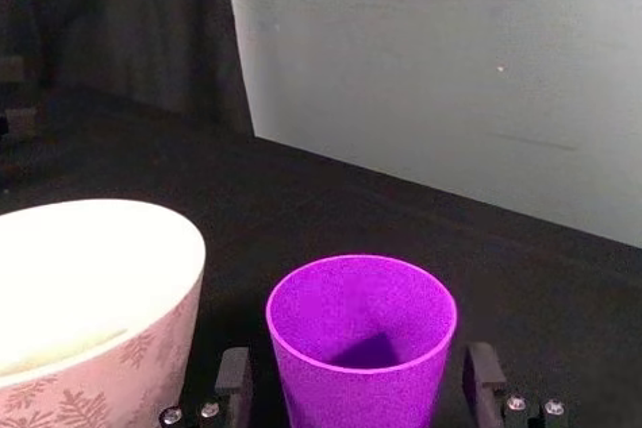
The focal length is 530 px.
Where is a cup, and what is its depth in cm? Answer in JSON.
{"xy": [362, 327], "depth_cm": 21.7}
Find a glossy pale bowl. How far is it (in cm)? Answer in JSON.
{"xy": [43, 320], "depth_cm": 26.9}
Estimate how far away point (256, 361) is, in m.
0.279
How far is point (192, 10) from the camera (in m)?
0.890
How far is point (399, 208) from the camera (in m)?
0.426
